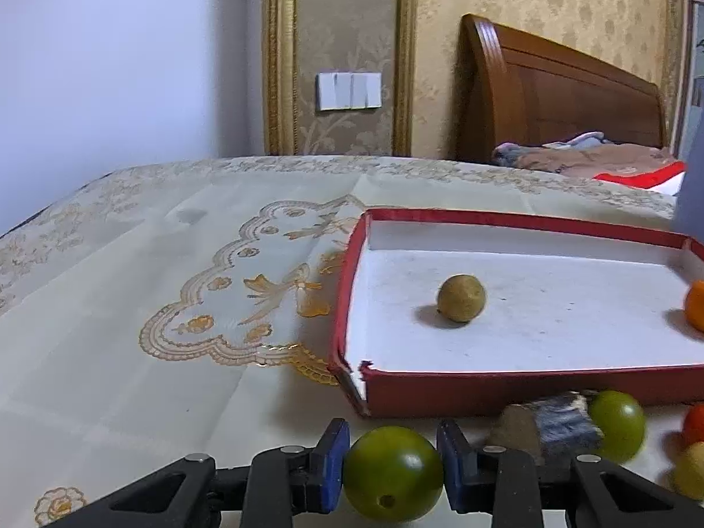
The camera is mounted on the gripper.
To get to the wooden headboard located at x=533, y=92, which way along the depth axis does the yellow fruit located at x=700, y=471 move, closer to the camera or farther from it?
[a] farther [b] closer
a
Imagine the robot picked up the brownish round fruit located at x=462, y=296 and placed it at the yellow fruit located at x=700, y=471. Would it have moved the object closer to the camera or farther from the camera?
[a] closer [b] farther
a
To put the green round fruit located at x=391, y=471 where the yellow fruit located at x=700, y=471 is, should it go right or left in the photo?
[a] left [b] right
b
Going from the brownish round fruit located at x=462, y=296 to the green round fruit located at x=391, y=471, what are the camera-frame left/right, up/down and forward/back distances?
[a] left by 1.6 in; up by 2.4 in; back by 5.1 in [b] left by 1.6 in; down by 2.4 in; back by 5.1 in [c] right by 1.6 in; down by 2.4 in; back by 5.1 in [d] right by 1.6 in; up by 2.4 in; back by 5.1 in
b
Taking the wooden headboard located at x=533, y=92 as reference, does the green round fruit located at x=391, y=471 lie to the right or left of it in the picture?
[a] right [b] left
b
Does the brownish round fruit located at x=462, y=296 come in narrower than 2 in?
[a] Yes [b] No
a
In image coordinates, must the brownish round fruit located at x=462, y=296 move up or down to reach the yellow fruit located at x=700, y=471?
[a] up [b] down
b
